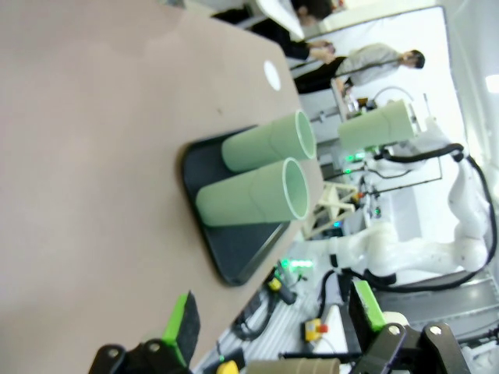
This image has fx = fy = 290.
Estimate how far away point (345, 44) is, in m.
2.50
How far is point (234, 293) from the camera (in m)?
0.48
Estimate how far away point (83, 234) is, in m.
0.27
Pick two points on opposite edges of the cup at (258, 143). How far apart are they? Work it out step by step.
True span ≈ 17.3 cm
Endpoints: (221, 150), (313, 133)
Span in the image = √((313 - 221)² + (150 - 133)²) = 94 px
